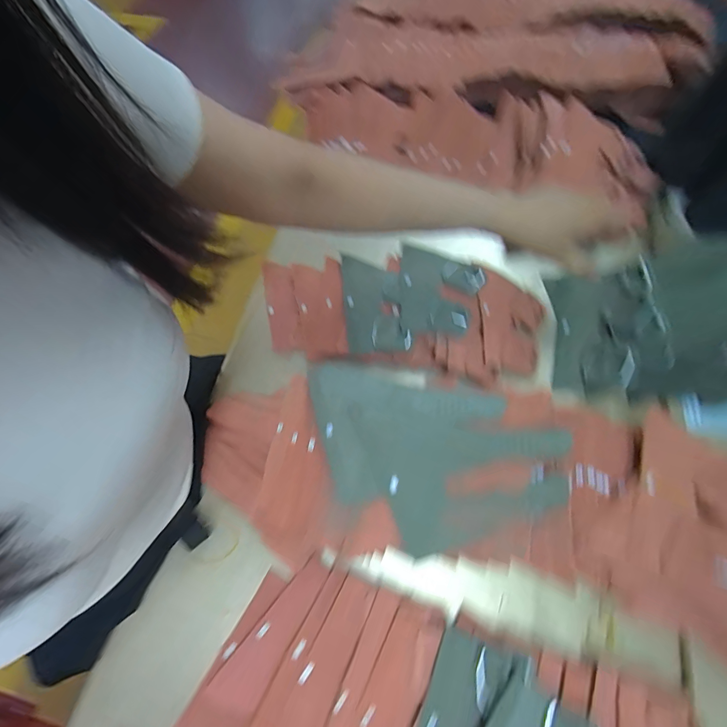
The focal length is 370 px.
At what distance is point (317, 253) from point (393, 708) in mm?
499

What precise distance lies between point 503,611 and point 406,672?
0.346 feet

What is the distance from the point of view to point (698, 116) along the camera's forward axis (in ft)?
1.562

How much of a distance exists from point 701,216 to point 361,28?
63.3cm

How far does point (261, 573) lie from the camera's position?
37.9cm

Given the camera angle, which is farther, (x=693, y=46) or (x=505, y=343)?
(x=693, y=46)

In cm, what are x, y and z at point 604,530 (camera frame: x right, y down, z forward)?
(21.4, 14.8, 32.5)

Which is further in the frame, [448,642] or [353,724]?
[448,642]

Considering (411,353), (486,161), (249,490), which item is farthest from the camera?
(486,161)

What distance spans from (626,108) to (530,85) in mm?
172

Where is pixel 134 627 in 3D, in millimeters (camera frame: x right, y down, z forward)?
(-225, 260, 361)

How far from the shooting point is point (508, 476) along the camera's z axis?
342 mm

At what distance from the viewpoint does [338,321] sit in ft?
1.541

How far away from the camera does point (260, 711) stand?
0.312 m

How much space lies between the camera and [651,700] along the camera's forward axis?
0.303m

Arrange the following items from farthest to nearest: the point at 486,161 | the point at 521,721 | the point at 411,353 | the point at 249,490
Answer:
the point at 486,161 → the point at 411,353 → the point at 249,490 → the point at 521,721

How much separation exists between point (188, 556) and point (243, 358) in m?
0.230

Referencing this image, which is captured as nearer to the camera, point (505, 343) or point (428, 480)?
point (428, 480)

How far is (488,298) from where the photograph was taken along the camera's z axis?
0.442m

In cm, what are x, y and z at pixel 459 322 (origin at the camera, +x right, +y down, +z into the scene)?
(11.2, -4.8, 42.8)

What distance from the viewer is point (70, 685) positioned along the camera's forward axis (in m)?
0.653

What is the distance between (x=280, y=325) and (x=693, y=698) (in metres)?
0.533

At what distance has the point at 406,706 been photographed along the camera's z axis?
30.8cm
